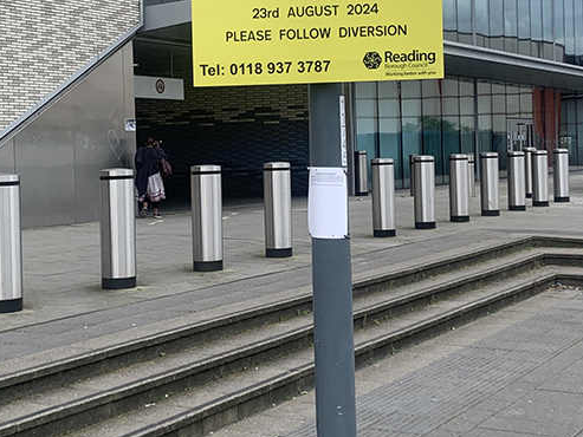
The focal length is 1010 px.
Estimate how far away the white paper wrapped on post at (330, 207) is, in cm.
413.3
